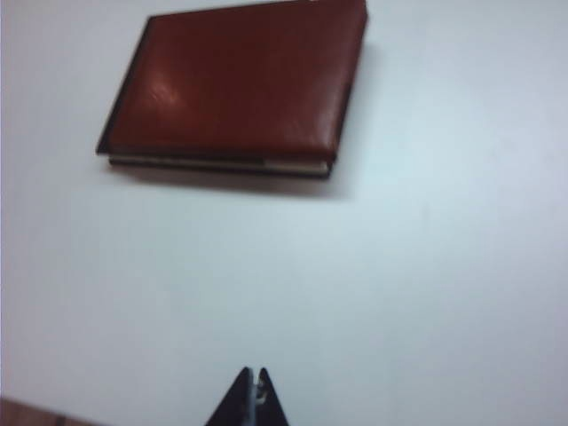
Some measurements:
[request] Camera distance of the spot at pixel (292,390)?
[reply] I'd say 29 centimeters.
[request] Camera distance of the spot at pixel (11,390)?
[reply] I'd say 37 centimeters.
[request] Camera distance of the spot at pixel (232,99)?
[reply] I'd say 34 centimeters.
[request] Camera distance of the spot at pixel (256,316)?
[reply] I'd say 31 centimeters.
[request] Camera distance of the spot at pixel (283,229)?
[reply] I'd say 33 centimeters.
